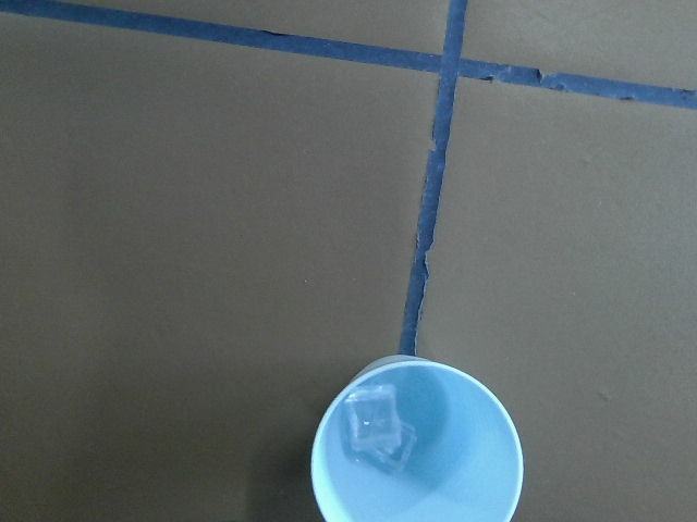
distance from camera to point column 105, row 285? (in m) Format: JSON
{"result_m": 0.268}
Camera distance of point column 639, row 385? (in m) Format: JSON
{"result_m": 0.265}
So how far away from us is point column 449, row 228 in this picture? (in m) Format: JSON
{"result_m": 0.268}
